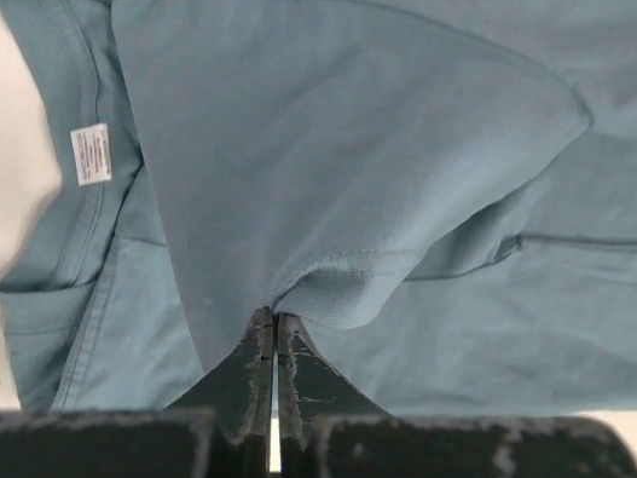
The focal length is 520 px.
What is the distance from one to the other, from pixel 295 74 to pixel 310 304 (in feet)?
0.414

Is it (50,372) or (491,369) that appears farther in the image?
(491,369)

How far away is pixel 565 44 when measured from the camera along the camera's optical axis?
28.3 cm

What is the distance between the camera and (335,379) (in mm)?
94

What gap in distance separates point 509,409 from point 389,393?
81 mm

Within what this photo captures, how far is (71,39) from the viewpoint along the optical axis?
9.40 inches

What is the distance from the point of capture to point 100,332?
0.242 metres

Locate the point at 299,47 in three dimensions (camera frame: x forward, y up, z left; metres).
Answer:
(0.249, 0.090, 0.010)

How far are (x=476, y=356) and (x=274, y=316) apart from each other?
0.694 feet

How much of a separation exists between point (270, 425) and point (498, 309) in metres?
0.263

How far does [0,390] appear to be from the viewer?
250 mm

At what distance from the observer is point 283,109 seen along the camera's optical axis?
0.244 m

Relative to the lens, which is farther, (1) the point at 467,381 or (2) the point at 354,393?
(1) the point at 467,381

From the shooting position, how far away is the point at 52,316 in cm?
24.1

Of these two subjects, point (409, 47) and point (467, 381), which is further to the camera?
point (467, 381)

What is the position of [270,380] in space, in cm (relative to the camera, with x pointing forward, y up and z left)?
(9.2, -2.5, 0.9)

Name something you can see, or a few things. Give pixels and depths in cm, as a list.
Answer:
- cloth (348, 150): 23.2 cm
- white care label (92, 153): 22.9 cm

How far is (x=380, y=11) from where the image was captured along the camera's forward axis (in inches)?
10.17
